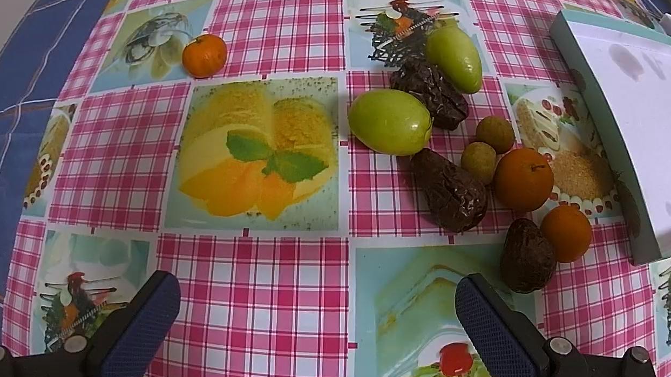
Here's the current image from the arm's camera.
<question>If this photo were rotated 90 degrees counterclockwise, would the small orange at column 566, row 226 end up above or below the green fruit at column 385, row 119?</question>
<answer>Above.</answer>
<question>Working left-to-right across the frame, which of the dark brown fruit at column 454, row 194 and the small orange at column 566, row 226 gets handled last, the dark brown fruit at column 454, row 194 or the small orange at column 566, row 226?</question>
<answer>The small orange.</answer>
